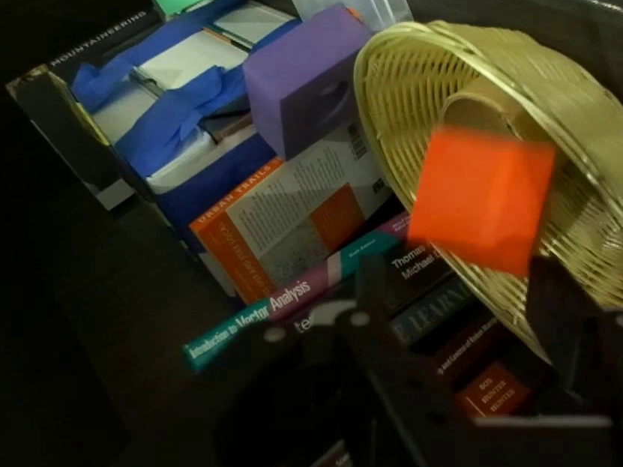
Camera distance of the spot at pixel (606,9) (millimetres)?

Around 225 millimetres.

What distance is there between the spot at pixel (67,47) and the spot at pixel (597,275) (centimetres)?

Around 68.3 centimetres.

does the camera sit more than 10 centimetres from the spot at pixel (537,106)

Yes.

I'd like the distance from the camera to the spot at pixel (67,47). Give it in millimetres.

Around 726 millimetres.

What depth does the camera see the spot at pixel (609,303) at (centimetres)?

Around 30.1 centimetres.

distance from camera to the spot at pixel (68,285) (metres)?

Around 0.716 metres.

